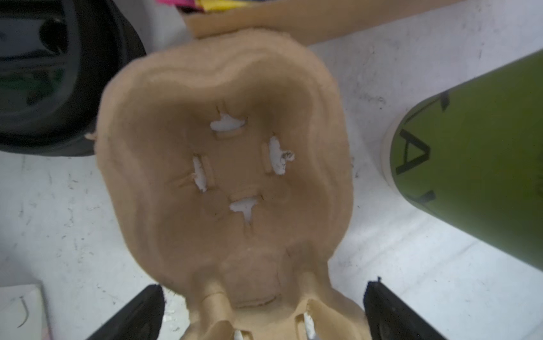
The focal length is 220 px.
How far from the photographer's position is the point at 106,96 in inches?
3.07

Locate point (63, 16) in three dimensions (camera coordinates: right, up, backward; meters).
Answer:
(-0.089, 0.061, -0.089)

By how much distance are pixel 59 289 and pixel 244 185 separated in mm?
137

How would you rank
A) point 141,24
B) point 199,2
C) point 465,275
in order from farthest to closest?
point 465,275 → point 141,24 → point 199,2

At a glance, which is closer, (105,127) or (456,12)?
(105,127)

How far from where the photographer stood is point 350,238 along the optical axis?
148mm

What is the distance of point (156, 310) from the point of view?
88 millimetres

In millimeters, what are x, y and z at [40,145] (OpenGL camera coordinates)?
(-108, 11, -96)

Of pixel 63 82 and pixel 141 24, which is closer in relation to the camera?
pixel 63 82

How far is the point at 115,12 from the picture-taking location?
10.0cm

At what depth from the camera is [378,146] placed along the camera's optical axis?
145mm

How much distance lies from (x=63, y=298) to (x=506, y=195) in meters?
0.227

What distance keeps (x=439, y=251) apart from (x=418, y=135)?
9.4 centimetres

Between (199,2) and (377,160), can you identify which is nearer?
(199,2)

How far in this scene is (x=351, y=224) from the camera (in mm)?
147

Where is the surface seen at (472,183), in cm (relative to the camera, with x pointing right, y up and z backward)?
(7.0, -0.4, -7.8)

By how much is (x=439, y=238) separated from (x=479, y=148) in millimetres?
105

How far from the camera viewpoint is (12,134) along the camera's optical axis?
3.57 inches

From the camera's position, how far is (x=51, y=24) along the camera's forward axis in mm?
89

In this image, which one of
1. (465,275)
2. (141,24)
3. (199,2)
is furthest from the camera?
(465,275)

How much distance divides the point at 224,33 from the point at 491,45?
0.173 m

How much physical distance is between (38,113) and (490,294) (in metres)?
0.285

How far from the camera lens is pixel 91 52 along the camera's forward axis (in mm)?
89
